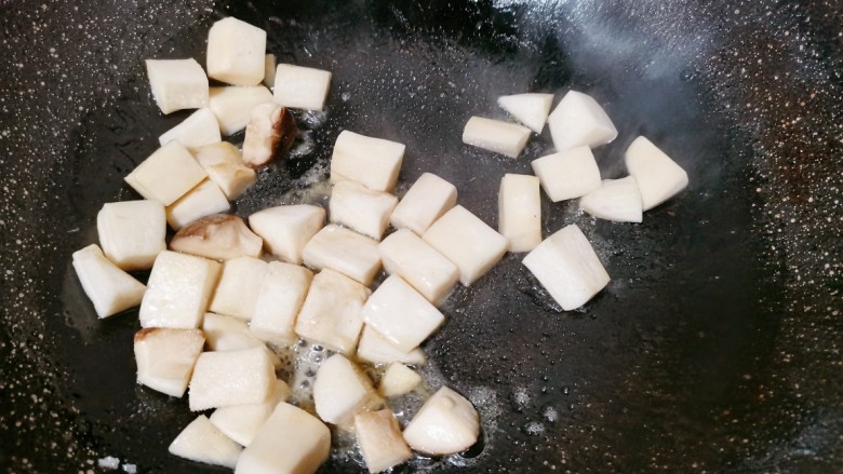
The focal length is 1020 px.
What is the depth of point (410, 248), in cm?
29.6
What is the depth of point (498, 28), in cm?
33.7
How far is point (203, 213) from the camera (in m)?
0.306
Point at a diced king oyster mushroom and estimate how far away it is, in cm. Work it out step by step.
Location: (217, 238)
Endpoints: (173, 237), (263, 241)
Size in the image = √((263 - 173)² + (241 - 237)²) = 90 px
Actual size ≈ 2.6 cm
Distance = focal length · actual size / size in the image = 1020 · 2.6 / 90 = 29.5 cm
